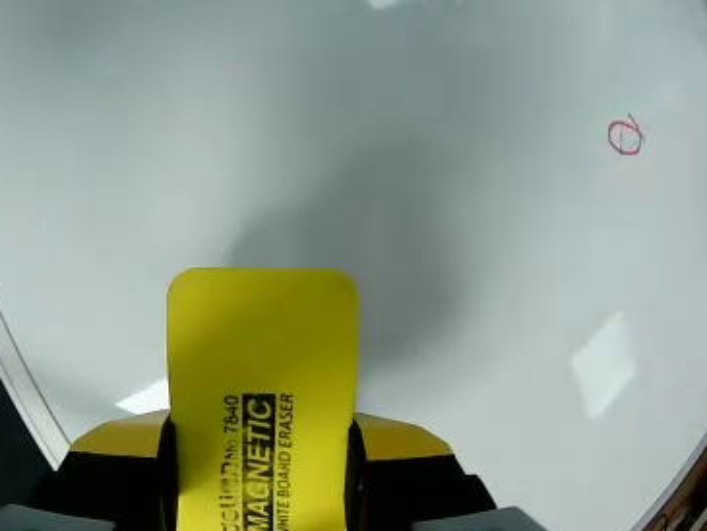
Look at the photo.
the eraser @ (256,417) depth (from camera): 9 centimetres
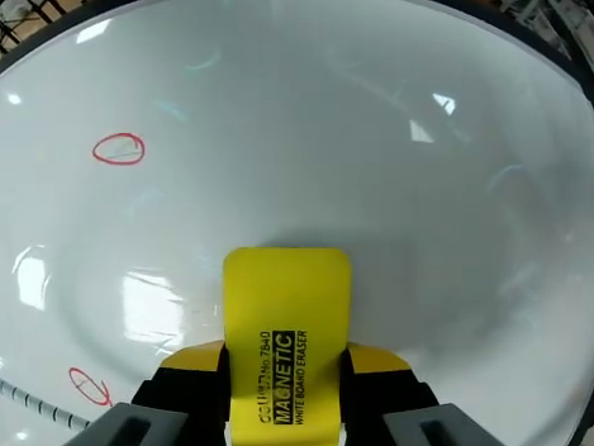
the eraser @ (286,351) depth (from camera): 9 centimetres
